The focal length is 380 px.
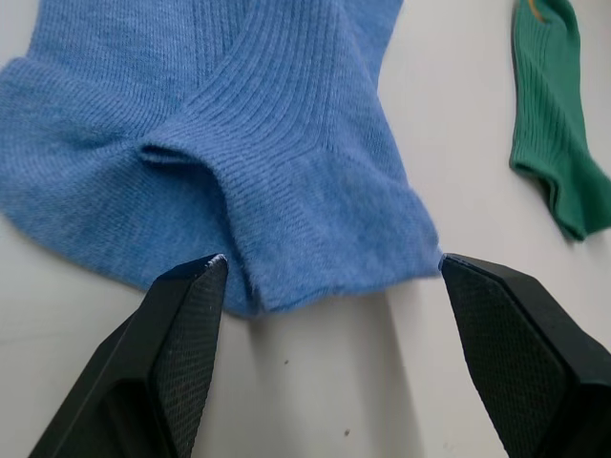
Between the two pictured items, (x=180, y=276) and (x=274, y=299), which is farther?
(x=274, y=299)

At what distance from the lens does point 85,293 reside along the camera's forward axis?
88 millimetres

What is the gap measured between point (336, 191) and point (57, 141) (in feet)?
0.258

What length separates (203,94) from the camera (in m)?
0.114

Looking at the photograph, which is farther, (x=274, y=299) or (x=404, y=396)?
(x=404, y=396)

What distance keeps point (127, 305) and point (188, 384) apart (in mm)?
31

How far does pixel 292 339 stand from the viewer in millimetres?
113

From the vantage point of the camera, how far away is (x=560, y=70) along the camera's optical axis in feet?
0.891

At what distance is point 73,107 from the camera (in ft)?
0.307

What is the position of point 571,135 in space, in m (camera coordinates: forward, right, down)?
(0.231, 0.167, -0.057)

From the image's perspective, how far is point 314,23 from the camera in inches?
5.20

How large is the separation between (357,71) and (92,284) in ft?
0.371

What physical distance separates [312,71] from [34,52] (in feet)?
0.270

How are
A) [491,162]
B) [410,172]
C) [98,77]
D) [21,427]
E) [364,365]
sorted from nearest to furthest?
[21,427]
[98,77]
[364,365]
[410,172]
[491,162]

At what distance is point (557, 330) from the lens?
2.48 inches

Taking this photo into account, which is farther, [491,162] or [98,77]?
[491,162]

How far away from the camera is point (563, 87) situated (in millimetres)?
265

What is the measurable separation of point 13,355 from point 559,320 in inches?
4.32

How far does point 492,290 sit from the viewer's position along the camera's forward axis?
0.077 metres

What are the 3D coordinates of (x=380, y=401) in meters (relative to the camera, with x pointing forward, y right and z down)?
(0.124, 0.025, 0.058)

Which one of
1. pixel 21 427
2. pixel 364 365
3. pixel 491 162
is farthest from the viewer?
pixel 491 162

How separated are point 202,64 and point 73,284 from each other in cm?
7.5

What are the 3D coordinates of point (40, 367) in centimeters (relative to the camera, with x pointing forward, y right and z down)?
(8.1, -5.8, 3.1)
